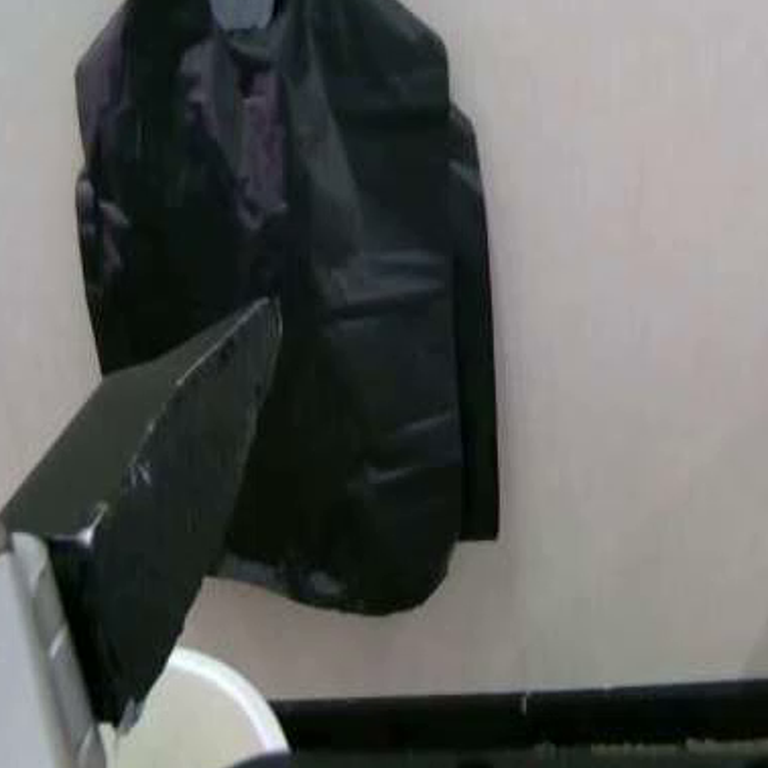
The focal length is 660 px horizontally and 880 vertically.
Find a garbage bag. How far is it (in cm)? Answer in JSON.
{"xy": [287, 157], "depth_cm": 42.5}
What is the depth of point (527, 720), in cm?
63.1
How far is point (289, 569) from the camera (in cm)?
49.6
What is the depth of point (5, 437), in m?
0.56
